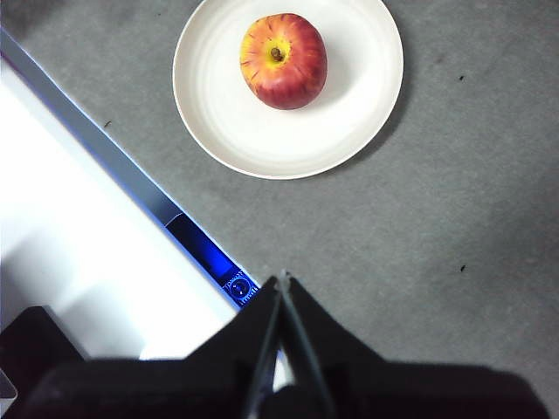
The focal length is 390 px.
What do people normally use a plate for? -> Serving or holding food
Is pixel (104, 184) less than 60 centimeters away from where the picture was taken? Return a boolean. -> true
I'd like the distance from the camera to the plate at (349, 114). -> approximately 35.1 centimeters
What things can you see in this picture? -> There's a red and yellow apple on a white plate, a grey surface, a white panel with a blue-lit edge, and a dark gripper.
Range to pixel (355, 241)? -> approximately 33.9 centimeters
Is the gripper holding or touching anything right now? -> Nothing that I can see
The apple at (284, 59) is how far from the camera? -> approximately 30.6 centimeters
